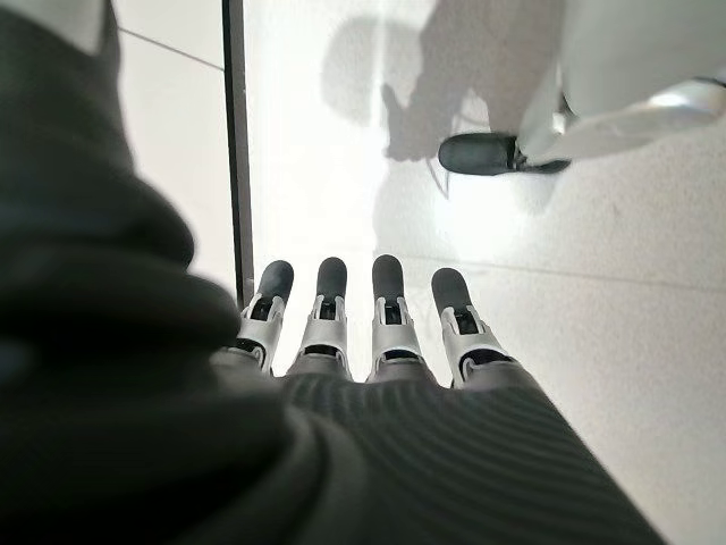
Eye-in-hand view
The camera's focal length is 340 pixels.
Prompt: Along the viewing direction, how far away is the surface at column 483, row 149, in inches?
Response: 18.2 in

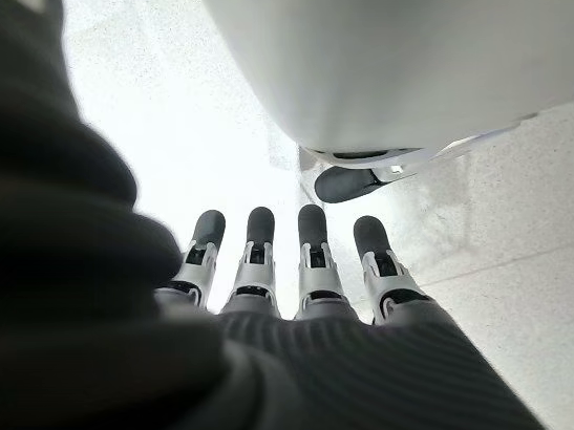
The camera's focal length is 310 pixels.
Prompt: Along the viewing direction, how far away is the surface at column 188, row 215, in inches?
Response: 22.5 in

